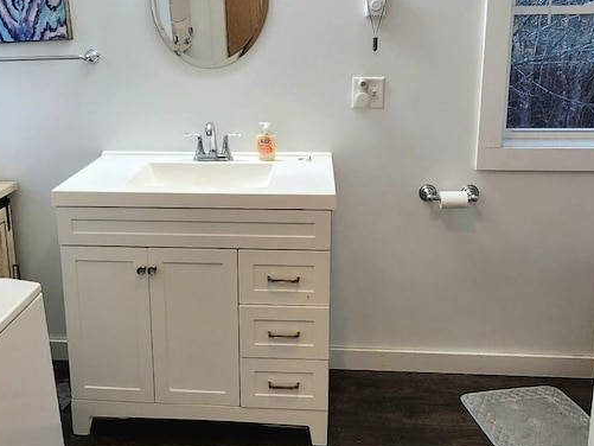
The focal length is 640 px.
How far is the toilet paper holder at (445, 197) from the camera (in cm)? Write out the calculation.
Edge pixels: (418, 196), (479, 197)
Real size ≈ 24.2 cm
Size in pixels = sqrt((479 - 418)^2 + (197 - 196)^2) = 61 px
Distance = focal length * real size / size in pixels = 640 * 24.2 / 61 = 253.9 cm
